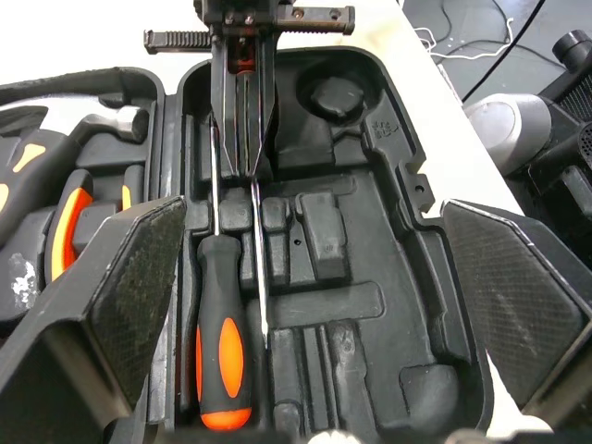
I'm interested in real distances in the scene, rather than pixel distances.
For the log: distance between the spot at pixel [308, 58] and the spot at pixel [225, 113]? around 0.093 m
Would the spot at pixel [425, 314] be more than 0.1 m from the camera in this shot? yes
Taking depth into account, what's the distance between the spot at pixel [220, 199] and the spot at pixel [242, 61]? around 0.077 m
